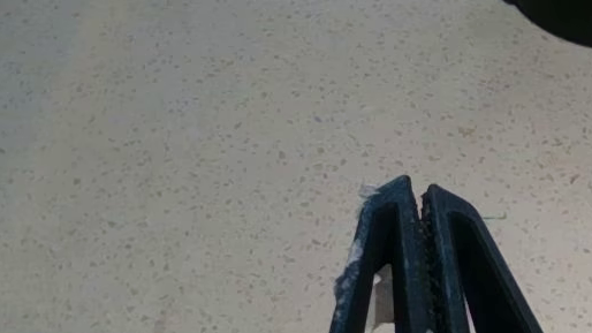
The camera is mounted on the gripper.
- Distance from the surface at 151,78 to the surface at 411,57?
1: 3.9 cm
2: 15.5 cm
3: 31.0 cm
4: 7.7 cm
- 2
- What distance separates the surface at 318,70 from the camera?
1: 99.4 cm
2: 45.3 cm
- 2
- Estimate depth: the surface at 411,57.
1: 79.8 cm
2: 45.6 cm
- 2
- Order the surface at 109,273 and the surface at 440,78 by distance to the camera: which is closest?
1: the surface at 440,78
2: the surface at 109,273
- 2
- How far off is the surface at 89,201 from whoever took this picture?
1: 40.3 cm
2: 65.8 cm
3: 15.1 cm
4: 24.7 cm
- 1
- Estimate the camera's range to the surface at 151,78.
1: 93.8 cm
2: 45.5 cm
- 2
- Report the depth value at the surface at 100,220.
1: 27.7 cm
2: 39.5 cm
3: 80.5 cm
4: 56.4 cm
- 2
